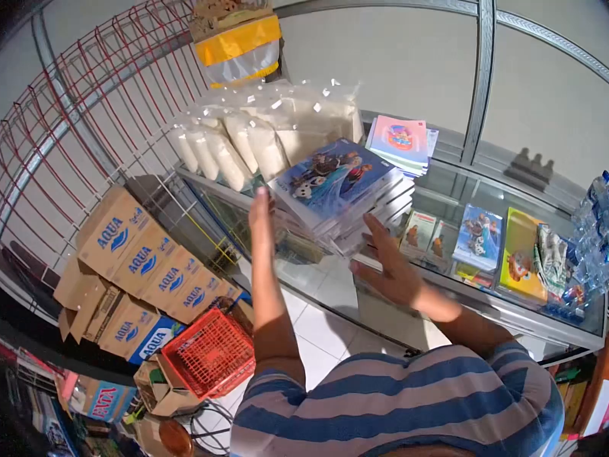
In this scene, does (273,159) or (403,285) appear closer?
(403,285)

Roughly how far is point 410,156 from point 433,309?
40.2 centimetres

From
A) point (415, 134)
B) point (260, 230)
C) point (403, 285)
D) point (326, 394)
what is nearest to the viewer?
point (326, 394)

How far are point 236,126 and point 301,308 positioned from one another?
1.311 metres

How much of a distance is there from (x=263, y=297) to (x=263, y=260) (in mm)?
73

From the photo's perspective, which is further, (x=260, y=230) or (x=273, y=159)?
(x=273, y=159)

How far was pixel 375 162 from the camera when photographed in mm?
435

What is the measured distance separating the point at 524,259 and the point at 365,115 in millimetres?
1131

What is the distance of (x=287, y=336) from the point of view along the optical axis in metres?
0.449

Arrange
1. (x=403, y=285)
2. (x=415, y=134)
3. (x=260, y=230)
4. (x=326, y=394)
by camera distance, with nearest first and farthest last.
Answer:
(x=326, y=394)
(x=403, y=285)
(x=260, y=230)
(x=415, y=134)

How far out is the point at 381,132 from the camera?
607mm

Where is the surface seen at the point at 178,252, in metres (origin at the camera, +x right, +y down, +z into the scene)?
(-0.626, 0.125, 1.038)

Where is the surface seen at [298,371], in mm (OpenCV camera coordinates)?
(-16, 292, 413)

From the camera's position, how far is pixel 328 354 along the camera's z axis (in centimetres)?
132.7

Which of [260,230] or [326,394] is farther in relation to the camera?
[260,230]

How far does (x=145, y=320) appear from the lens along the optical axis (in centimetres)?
95.5

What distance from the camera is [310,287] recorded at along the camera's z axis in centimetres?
151.7

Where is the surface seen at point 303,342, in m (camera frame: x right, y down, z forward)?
(-0.009, 0.741, 1.389)

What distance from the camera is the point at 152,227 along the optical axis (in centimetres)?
88.1

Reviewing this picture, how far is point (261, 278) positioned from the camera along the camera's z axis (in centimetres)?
43.4

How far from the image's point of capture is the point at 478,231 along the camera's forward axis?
0.585 m

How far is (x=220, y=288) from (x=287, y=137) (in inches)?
44.78

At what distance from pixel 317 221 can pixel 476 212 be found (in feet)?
1.975
